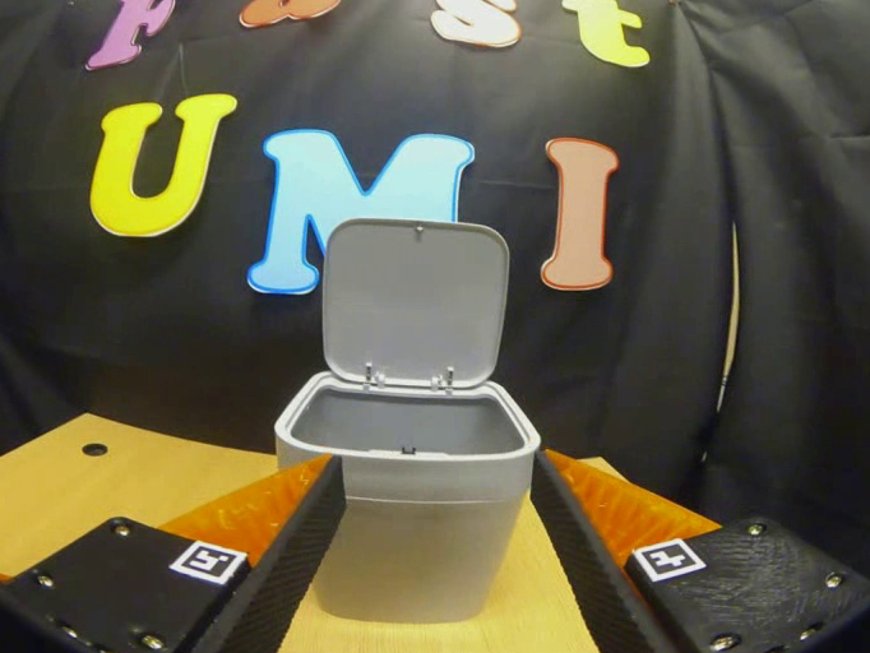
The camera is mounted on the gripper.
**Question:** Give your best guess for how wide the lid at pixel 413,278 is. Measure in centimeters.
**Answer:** roughly 20.3cm

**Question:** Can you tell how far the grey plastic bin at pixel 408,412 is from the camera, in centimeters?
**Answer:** roughly 46.1cm

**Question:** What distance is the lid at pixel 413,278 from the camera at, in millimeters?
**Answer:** roughly 439mm

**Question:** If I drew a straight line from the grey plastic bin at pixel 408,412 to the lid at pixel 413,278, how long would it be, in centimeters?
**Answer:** roughly 18.1cm

